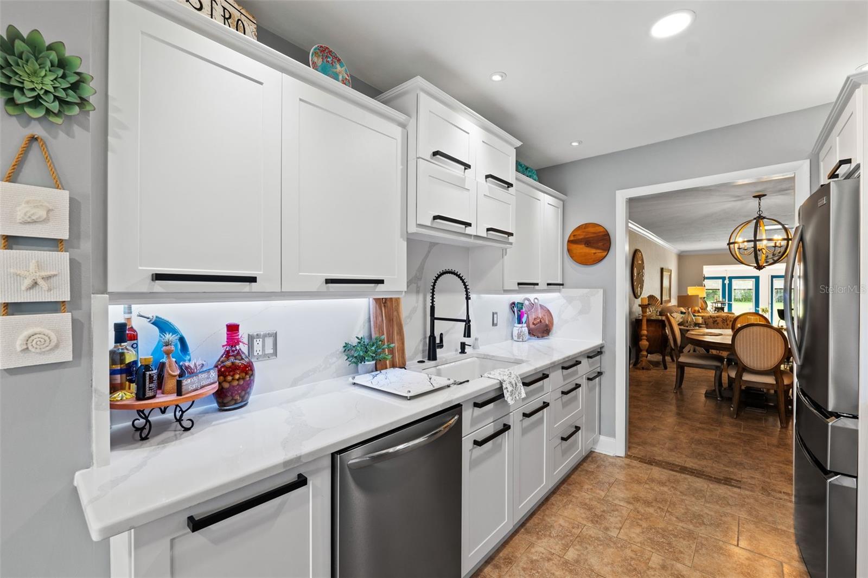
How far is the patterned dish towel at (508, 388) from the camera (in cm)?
197.9
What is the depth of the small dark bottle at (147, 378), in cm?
119.9
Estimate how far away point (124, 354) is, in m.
1.199
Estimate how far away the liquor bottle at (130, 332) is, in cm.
126.0
